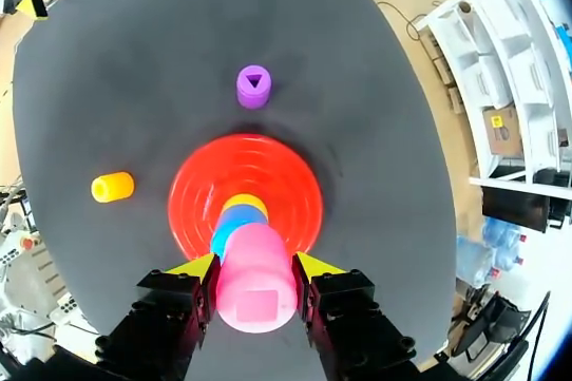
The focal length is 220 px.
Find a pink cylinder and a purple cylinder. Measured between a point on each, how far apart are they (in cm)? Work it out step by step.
Pink cylinder: at (256, 296), depth: about 8.4 cm
Purple cylinder: at (253, 81), depth: about 19.7 cm
Gap across the image: about 13.9 cm
Depth gap = 19.7 - 8.4 = 11.3 cm
Total distance = sqrt(gap across the image^2 + depth gap^2) = sqrt(13.9^2 + 11.3^2) = 17.9 cm
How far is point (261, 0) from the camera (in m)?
0.230
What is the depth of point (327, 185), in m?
0.250
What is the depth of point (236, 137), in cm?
22.4
